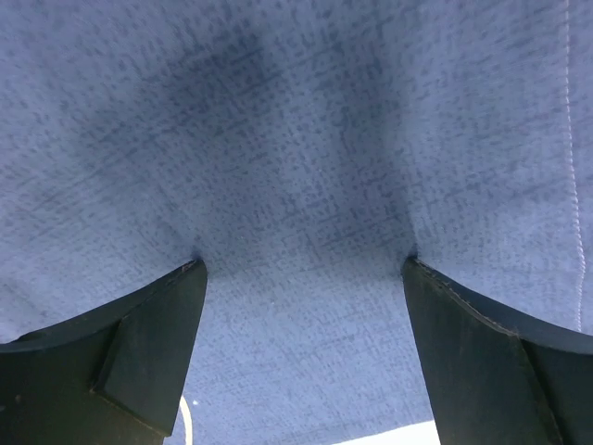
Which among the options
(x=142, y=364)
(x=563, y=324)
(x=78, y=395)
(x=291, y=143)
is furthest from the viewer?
(x=563, y=324)

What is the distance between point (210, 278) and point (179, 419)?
0.381 feet

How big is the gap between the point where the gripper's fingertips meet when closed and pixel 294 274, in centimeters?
0.7

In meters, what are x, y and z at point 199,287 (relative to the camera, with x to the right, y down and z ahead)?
(-0.040, 0.026, 0.143)

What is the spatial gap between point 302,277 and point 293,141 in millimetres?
57

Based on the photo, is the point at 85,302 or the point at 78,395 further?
the point at 85,302

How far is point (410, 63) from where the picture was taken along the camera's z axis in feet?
0.330

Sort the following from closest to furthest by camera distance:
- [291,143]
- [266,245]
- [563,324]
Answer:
[291,143]
[266,245]
[563,324]

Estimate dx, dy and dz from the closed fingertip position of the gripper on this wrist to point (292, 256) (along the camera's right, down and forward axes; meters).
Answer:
(-0.004, -0.006, -0.011)

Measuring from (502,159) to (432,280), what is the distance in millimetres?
45

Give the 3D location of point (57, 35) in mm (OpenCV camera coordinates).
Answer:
(-67, -51, 98)

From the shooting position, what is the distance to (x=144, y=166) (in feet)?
0.390

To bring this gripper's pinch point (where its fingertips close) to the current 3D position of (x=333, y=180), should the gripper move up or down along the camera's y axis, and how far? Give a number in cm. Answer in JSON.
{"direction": "up", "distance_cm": 3.3}

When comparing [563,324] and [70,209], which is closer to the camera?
[70,209]

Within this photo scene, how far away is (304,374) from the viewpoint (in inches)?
7.13

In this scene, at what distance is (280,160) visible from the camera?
11.7 cm

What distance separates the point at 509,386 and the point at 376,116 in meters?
0.077

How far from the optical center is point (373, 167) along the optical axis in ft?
0.387

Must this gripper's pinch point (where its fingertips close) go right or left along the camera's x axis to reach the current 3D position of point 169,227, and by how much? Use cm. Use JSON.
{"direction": "left", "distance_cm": 4.9}

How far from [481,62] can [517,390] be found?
0.273 feet

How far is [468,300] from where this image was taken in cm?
9.9

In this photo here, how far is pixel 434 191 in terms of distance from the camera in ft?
0.402

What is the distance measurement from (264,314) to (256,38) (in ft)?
0.353

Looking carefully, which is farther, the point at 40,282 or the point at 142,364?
the point at 40,282

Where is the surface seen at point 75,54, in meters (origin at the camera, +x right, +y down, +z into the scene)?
(-0.063, -0.047, 0.101)

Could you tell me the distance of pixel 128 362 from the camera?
0.086 metres

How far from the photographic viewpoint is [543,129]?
0.361ft
